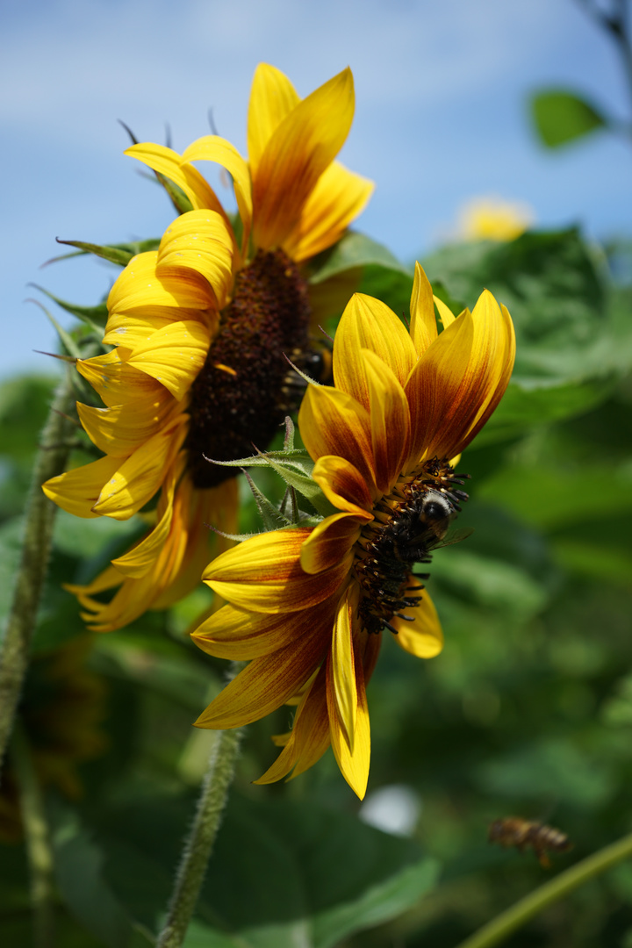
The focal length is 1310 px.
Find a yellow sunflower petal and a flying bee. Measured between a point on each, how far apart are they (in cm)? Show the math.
Yellow sunflower petal: pixel (298, 157), depth ≈ 23.5 cm
Flying bee: pixel (528, 837), depth ≈ 26.0 cm
Difference in the image plane ≈ 13.7 cm
Depth difference = 26.0 - 23.5 = 2.5 cm
Distance = √(difference in the image plane² + depth difference²) = √(13.7² + 2.5²) = 13.9 cm
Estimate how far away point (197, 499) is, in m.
0.249
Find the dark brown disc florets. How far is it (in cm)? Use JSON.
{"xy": [248, 368], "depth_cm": 23.4}
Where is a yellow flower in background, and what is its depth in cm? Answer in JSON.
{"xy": [211, 338], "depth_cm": 22.9}
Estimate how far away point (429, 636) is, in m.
0.236
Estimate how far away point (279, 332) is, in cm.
24.1
